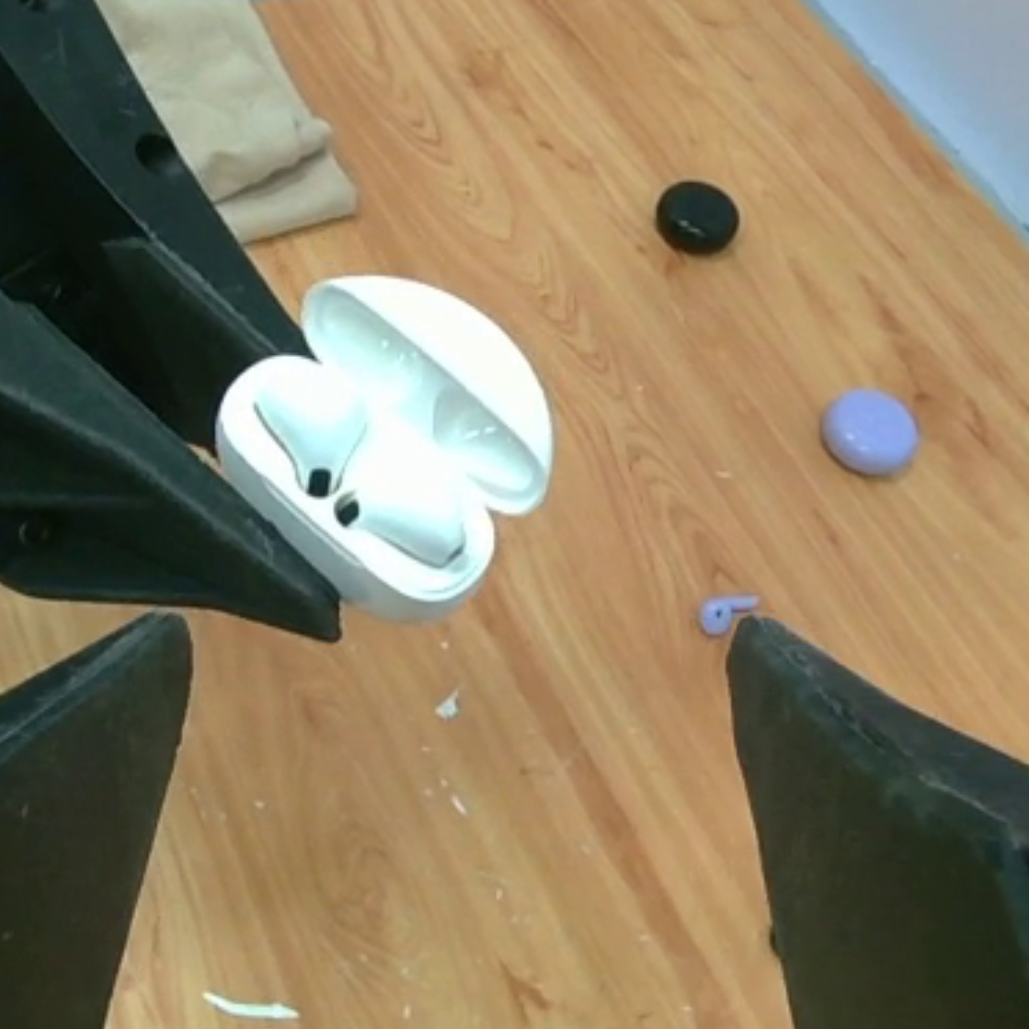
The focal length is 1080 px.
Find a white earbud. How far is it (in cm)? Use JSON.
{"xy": [318, 415], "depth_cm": 16.1}
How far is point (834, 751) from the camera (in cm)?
10.6
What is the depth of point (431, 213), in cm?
61.0
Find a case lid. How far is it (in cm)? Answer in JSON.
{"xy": [428, 357], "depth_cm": 15.8}
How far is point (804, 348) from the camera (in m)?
0.604
